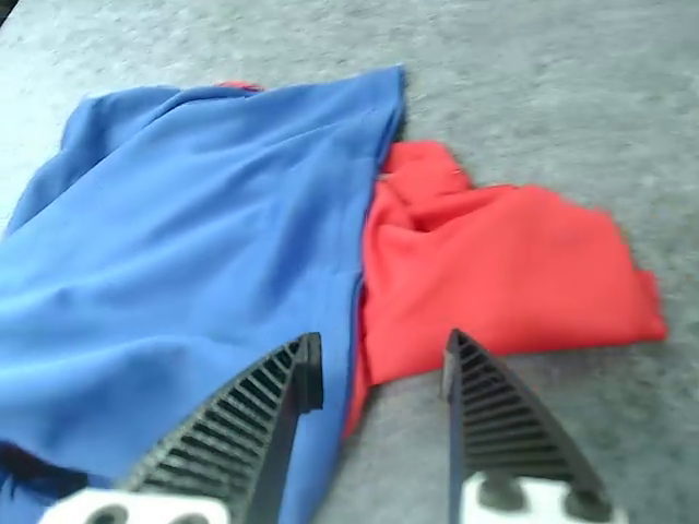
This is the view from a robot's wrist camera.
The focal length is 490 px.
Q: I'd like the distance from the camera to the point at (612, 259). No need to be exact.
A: Estimated at 17 cm.
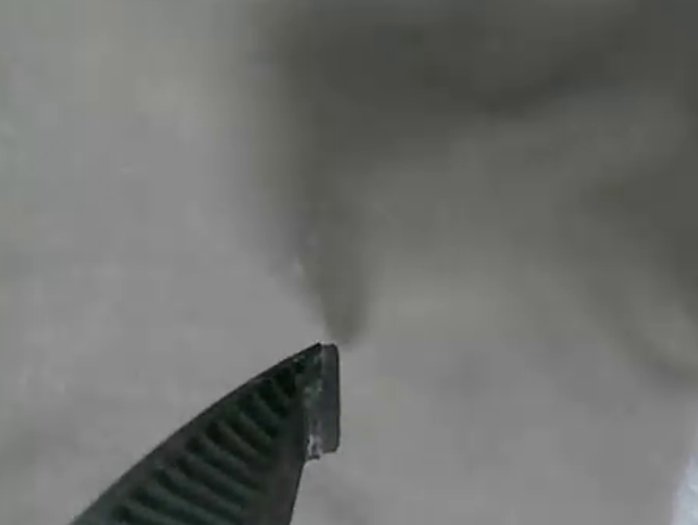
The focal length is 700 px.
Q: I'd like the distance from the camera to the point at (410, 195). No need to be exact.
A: Estimated at 13 cm.
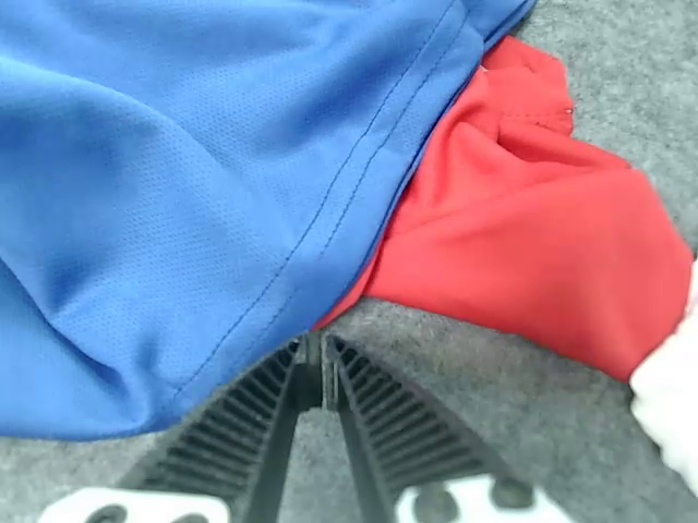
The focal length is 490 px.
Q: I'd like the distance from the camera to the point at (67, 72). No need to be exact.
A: Estimated at 14 cm.
